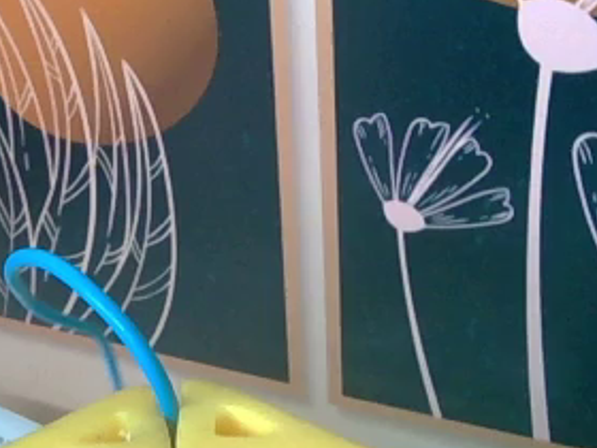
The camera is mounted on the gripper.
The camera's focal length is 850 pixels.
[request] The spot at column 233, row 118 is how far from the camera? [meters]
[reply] About 0.611 meters.
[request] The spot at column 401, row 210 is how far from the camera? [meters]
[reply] About 0.603 meters.
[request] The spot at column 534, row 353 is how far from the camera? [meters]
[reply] About 0.623 meters.
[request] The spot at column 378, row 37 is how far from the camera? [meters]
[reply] About 0.550 meters.
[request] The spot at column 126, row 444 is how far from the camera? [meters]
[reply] About 0.078 meters.
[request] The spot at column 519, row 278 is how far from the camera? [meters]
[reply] About 0.599 meters.
